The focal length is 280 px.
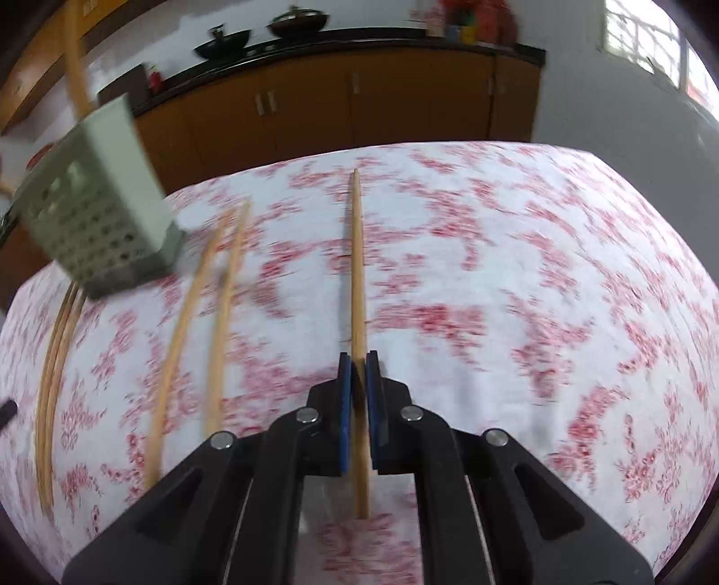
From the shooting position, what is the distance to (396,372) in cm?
12.6

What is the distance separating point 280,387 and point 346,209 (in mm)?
142

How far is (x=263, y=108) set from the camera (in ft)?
3.171

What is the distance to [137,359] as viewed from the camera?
0.135 meters

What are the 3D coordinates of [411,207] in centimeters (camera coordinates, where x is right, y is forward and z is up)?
(4.2, 20.8, 6.8)

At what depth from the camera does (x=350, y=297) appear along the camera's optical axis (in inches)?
6.15

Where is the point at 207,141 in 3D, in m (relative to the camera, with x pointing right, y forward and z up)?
(-0.700, 0.997, 0.707)

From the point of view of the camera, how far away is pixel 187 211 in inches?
9.32

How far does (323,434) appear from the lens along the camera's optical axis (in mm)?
75

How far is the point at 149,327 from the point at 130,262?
6.1 centimetres

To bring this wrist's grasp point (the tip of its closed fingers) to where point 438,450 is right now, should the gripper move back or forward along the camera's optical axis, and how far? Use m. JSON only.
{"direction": "back", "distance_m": 0.067}

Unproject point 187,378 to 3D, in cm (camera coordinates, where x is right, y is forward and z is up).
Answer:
(-9.6, 12.8, -4.7)

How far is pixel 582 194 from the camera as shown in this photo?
225 mm

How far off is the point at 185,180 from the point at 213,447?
4.811 ft

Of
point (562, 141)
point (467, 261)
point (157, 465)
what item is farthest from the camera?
point (562, 141)

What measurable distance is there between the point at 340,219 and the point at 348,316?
3.43 inches

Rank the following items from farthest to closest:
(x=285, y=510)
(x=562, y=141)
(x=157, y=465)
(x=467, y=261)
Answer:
1. (x=562, y=141)
2. (x=467, y=261)
3. (x=157, y=465)
4. (x=285, y=510)

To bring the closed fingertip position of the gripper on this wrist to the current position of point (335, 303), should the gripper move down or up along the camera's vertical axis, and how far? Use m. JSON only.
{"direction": "up", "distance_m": 0.031}

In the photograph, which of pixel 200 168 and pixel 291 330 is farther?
pixel 200 168

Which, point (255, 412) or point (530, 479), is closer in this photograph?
point (530, 479)

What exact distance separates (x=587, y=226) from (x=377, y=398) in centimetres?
25.3

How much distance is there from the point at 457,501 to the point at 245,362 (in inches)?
4.74

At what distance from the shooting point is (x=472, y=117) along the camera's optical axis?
1.172 meters

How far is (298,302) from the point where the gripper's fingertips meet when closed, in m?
0.055

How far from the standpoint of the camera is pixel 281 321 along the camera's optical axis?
14.9cm

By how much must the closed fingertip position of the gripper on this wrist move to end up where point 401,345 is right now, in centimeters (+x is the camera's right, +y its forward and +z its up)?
(2.0, 0.6, 1.1)

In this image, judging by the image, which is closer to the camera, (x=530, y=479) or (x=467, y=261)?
(x=530, y=479)
